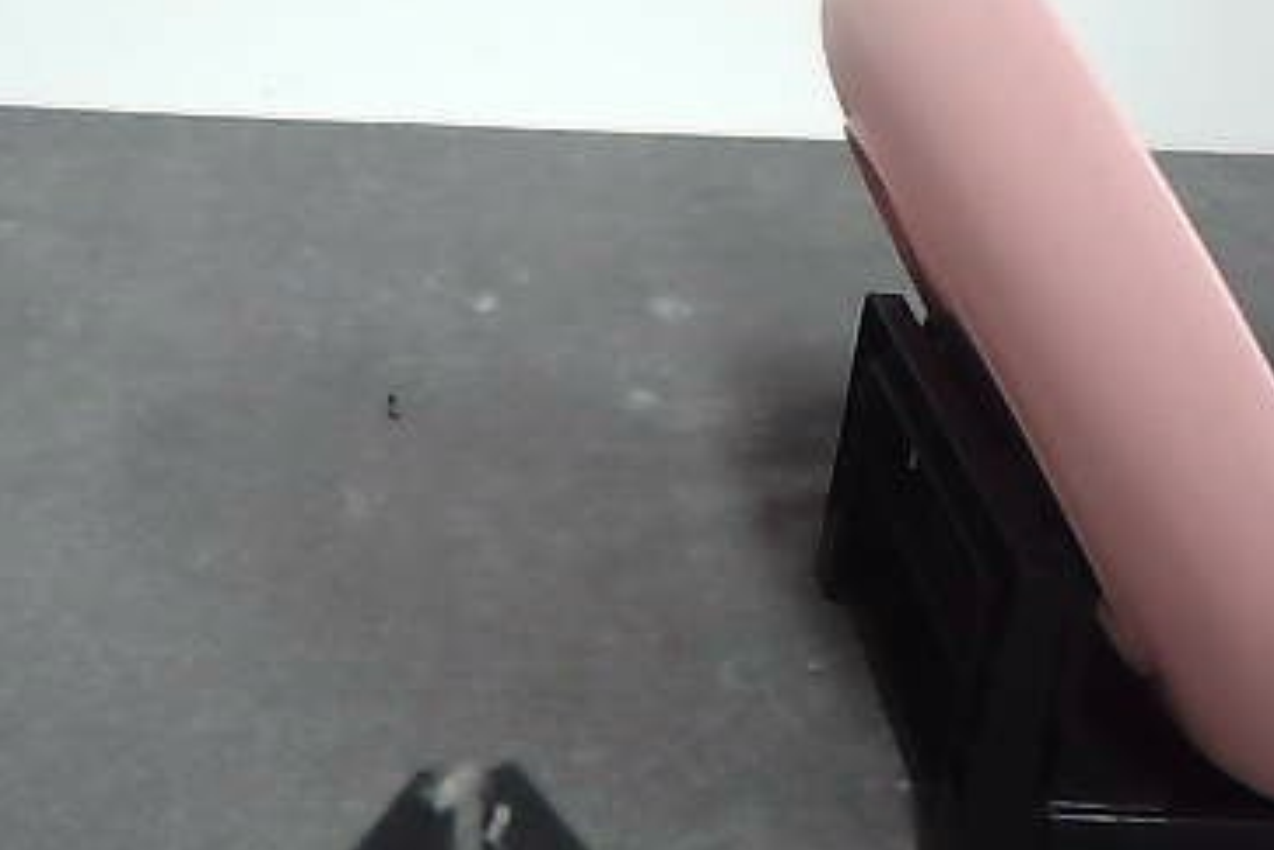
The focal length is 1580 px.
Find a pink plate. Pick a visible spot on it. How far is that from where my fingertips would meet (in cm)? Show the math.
Where the fingertips would meet: at (482, 821), depth ≈ 12.3 cm
Pink plate: at (1030, 211), depth ≈ 23.0 cm
Forward = object depth - fingertip depth = 23.0 - 12.3 = 10.7 cm
Right of the fingertips ≈ 8.0 cm
Down from the fingertips ≈ -6.3 cm
Distance = sqrt(forward^2 + right^2 + down^2) = sqrt(10.7^2 + 8.0^2 + (-6.3)^2) = 14.8 cm
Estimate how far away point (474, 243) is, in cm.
59.5
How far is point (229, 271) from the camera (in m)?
0.563
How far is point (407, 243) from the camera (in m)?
0.593
